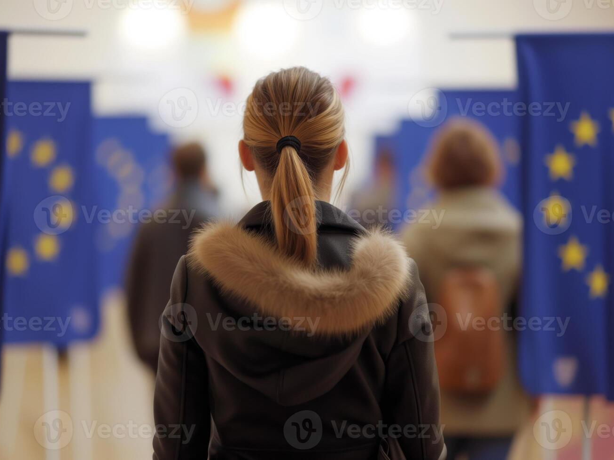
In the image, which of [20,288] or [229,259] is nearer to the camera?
[229,259]

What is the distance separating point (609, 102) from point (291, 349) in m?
1.47

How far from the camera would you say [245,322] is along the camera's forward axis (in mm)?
1021

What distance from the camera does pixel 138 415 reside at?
3536 mm

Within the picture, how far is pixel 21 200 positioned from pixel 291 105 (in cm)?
184

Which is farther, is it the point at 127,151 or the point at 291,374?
the point at 127,151

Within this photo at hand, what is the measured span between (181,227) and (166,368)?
1.43 metres

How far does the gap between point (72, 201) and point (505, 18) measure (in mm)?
3899

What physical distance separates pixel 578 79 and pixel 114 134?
2337 mm

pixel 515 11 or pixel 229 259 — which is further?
pixel 515 11

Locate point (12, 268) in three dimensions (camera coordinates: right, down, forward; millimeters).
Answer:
(-1223, 161, 2420)

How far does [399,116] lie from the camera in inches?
202

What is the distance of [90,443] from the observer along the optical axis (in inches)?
124

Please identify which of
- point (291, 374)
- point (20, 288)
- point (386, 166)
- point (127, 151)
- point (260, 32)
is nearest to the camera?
point (291, 374)

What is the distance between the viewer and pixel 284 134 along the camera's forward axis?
3.46 feet

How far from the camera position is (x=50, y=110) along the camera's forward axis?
8.00 ft

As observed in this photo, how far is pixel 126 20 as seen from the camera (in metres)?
5.06

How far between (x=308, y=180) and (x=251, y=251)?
16 cm

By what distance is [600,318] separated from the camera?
194 centimetres

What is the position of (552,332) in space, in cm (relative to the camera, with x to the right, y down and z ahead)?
(77, 32, 191)

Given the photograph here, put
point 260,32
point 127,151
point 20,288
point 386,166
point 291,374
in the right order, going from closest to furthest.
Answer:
point 291,374 < point 20,288 < point 127,151 < point 386,166 < point 260,32

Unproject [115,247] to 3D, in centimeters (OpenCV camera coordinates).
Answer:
(-115, 11, 351)

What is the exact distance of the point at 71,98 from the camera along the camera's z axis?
245cm
